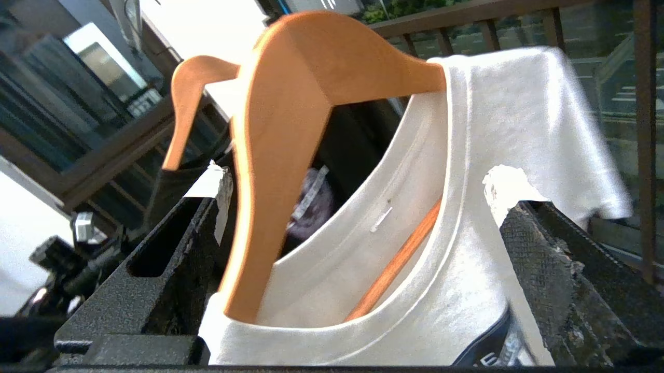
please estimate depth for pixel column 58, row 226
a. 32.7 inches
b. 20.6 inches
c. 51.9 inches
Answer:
c
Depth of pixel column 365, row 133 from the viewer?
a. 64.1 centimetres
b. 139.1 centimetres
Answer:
a
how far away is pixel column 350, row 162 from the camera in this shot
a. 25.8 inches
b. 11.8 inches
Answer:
a
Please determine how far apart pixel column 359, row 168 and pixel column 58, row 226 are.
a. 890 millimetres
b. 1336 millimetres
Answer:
b
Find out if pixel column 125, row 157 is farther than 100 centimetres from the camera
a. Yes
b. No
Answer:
a
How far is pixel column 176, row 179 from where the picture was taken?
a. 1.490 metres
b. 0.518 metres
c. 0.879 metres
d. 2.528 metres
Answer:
b
